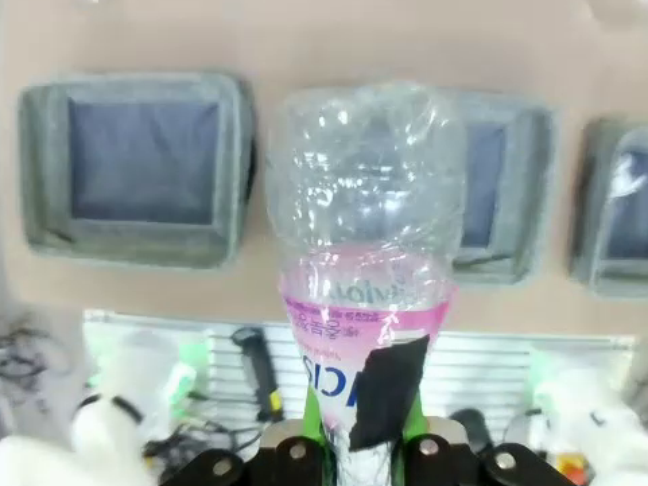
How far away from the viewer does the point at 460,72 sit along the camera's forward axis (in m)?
0.55

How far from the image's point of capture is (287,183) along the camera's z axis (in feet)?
0.34

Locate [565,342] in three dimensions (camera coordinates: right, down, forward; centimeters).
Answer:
(45.2, 18.3, 82.4)

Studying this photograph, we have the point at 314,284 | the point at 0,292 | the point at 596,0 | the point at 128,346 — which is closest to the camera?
the point at 314,284

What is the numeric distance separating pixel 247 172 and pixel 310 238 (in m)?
0.47

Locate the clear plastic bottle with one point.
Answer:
[364,212]

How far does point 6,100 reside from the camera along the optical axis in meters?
0.56

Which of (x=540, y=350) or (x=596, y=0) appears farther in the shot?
(x=540, y=350)

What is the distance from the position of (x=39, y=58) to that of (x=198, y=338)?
0.53m

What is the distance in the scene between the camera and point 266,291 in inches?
25.50

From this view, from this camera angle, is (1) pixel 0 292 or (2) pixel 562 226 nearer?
(2) pixel 562 226

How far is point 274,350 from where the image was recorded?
84.9 centimetres

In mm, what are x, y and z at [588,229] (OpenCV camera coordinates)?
(339, -20, 566)

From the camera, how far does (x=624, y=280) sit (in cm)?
59.3

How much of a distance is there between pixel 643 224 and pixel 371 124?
669mm

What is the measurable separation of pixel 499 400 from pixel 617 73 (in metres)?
0.62

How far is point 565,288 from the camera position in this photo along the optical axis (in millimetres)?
637

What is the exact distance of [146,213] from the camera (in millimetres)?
611
